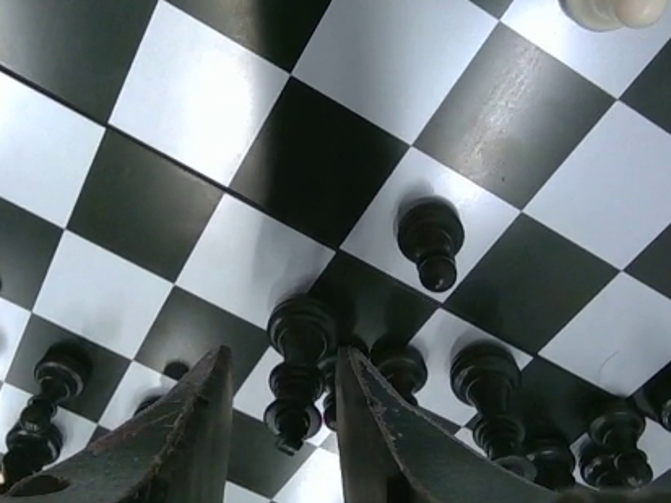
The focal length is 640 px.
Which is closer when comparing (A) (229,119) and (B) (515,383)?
(A) (229,119)

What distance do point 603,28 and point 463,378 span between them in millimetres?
91

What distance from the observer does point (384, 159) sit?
149mm

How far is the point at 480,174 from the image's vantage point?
0.15 m

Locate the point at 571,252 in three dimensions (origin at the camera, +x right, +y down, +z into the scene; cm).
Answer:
(5.8, 0.0, 16.0)

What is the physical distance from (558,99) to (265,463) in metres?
0.14

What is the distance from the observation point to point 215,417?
0.11 meters

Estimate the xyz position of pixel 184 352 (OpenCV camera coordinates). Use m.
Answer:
(-0.044, 0.029, 0.180)

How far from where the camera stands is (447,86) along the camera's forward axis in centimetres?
14.0

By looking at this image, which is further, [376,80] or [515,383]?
[515,383]

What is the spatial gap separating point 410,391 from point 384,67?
84mm

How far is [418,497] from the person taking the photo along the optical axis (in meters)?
0.07

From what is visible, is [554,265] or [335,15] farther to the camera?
[554,265]

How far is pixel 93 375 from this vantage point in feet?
0.61

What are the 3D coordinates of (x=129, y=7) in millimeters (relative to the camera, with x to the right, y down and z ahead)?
(-44, -52, 134)

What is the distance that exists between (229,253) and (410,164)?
51mm

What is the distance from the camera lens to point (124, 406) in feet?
0.63

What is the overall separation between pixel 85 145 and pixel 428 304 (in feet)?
0.31

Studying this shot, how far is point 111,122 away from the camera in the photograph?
0.15 m

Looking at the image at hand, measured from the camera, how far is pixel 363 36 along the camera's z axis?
5.33 inches

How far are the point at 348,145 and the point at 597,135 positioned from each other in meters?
0.06
